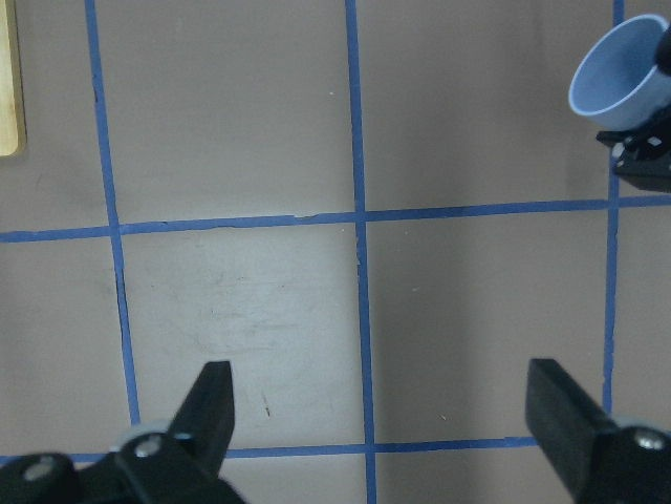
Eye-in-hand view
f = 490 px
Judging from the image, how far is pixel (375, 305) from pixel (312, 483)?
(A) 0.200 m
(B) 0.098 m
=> A
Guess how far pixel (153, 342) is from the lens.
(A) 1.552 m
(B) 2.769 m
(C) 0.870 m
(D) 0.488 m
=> D
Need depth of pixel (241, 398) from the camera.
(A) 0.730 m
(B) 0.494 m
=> B
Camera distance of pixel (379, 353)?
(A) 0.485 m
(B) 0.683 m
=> A
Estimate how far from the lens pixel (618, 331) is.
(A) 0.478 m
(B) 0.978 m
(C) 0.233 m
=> A
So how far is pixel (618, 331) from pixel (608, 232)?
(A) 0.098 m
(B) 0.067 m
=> A
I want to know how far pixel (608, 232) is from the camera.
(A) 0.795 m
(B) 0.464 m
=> B
